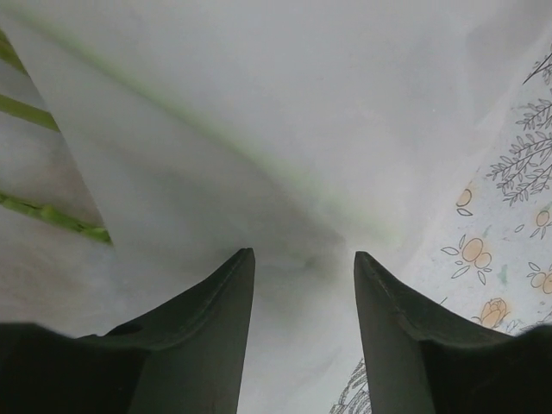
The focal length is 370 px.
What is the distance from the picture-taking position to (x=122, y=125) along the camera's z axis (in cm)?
13.9

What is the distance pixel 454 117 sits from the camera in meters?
0.159

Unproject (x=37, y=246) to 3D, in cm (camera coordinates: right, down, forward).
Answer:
(-8.8, 1.5, 14.5)

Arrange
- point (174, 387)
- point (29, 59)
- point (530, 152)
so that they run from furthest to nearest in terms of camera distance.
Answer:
point (530, 152)
point (29, 59)
point (174, 387)

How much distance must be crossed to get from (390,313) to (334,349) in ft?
0.349

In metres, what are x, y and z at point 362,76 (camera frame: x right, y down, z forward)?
(0.035, -0.053, 0.148)

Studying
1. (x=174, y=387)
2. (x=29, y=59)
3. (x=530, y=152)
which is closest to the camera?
(x=174, y=387)

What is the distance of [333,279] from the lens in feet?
0.554

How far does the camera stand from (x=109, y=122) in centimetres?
13.8

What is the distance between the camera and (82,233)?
0.147 meters

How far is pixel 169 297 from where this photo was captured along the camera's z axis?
6.25 inches

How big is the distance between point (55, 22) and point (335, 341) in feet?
0.555

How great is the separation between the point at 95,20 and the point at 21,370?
0.416ft

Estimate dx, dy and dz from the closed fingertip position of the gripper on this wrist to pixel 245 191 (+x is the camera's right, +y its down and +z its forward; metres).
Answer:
(-0.024, -0.026, 0.003)

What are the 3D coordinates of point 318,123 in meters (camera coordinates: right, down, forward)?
(0.018, -0.034, 0.150)

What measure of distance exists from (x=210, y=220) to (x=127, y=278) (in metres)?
0.040

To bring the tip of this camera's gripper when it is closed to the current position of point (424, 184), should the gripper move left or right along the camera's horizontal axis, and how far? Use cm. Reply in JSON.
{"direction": "right", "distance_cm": 5.6}

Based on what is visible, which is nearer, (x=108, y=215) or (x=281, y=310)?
(x=108, y=215)

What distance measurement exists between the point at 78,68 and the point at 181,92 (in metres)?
0.034

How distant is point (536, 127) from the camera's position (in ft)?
0.546

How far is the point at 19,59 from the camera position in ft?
0.425

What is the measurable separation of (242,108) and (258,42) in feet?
0.080

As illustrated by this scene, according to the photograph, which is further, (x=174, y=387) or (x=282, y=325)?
(x=282, y=325)

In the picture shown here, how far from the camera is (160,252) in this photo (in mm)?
153

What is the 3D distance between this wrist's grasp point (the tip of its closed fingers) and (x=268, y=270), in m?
0.022

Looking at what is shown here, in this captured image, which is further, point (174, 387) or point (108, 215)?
point (108, 215)

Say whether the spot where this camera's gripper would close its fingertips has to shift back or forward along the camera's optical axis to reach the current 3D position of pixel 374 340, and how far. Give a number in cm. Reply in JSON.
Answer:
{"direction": "back", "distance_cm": 4.5}
